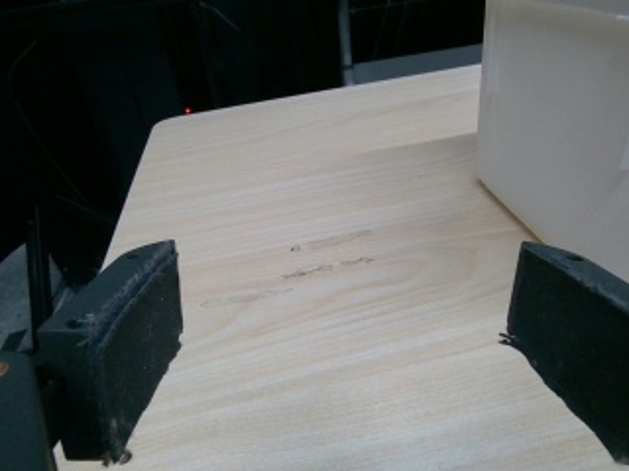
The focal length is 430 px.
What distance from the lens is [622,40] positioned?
163mm

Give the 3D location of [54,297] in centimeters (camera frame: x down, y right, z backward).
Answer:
(18.2, -76.5, -122.8)

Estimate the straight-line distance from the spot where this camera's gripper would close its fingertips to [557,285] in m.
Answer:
0.05

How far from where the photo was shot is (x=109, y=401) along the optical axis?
0.07 metres

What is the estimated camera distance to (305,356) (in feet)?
0.66

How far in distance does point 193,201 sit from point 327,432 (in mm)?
222

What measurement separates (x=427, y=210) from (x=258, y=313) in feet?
0.44

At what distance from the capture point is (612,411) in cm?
7.2

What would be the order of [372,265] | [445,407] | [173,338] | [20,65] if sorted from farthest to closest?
1. [20,65]
2. [372,265]
3. [445,407]
4. [173,338]

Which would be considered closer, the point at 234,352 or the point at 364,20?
the point at 234,352

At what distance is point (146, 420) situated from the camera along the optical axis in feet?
0.59

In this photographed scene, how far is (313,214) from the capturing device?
0.986 feet

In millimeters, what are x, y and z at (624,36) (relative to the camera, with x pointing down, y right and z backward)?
(-76, 117, -162)

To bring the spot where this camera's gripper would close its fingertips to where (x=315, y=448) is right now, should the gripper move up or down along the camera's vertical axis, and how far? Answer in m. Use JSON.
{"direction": "down", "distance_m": 0.076}

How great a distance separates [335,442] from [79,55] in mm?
1235

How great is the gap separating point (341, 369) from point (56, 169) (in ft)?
4.04

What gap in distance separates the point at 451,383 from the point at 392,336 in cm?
3.5

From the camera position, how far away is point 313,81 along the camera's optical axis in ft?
5.58

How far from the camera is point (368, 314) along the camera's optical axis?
0.22 metres

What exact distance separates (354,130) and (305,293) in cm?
22.8

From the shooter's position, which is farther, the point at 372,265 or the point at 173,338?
the point at 372,265

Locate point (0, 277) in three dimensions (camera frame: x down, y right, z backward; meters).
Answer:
(0.137, -1.018, -1.352)

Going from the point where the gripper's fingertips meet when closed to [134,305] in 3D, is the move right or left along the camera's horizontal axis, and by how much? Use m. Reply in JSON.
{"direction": "left", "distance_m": 0.042}

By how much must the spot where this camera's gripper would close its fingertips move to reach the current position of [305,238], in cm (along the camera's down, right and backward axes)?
(-0.5, -1.4, -16.5)

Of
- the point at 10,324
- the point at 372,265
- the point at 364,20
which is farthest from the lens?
the point at 364,20

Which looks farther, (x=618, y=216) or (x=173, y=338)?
(x=618, y=216)

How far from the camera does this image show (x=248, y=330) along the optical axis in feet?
0.71
